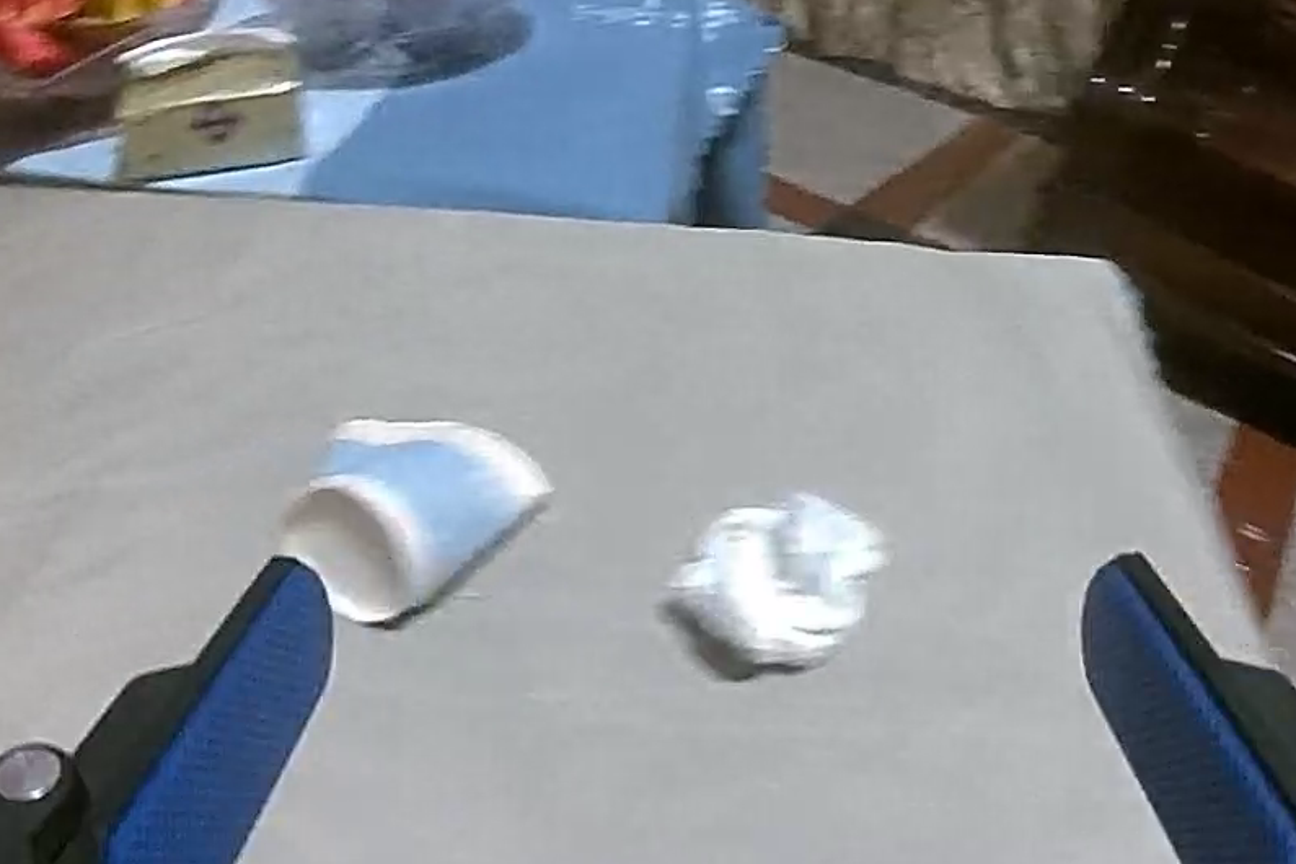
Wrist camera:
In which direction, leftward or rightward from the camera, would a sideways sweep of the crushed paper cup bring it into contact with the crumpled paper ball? Rightward
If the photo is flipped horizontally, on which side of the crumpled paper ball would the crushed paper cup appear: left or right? Right
